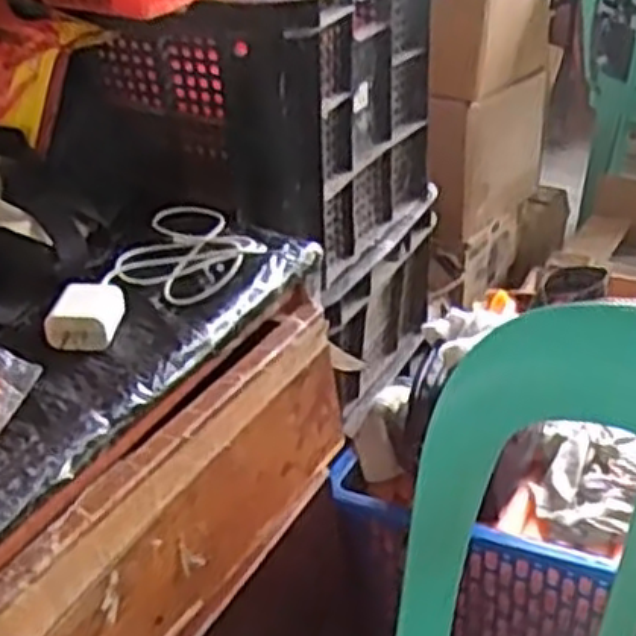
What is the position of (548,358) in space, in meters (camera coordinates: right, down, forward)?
(0.167, 0.030, 0.694)

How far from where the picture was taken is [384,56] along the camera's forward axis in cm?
97.9

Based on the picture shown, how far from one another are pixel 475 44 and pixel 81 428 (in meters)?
1.16

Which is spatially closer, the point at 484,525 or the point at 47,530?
the point at 47,530

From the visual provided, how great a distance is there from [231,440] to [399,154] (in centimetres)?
48.1

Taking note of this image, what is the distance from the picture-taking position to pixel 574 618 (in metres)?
0.89

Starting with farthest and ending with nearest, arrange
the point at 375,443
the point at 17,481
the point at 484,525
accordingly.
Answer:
the point at 375,443, the point at 484,525, the point at 17,481

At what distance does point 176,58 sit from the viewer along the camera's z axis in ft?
2.78

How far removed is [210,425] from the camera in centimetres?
65.3

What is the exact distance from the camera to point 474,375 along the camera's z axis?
27.69 inches

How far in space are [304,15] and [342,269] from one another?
267 mm

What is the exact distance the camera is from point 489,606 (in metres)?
0.93

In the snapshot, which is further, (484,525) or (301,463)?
(484,525)

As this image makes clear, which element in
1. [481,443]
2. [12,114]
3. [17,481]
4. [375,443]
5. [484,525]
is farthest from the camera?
[375,443]

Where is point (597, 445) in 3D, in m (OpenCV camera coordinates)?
(0.290, 0.132, 0.994)

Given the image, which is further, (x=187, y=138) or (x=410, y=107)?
(x=410, y=107)

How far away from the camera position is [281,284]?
2.472 feet

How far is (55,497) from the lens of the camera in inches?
22.50

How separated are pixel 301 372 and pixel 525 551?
304mm

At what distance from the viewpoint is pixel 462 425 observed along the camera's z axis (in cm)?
71.2

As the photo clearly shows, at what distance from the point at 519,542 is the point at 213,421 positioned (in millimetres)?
366

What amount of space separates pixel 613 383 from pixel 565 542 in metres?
0.27

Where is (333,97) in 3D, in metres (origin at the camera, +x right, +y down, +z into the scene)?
(0.014, -0.201, 0.884)
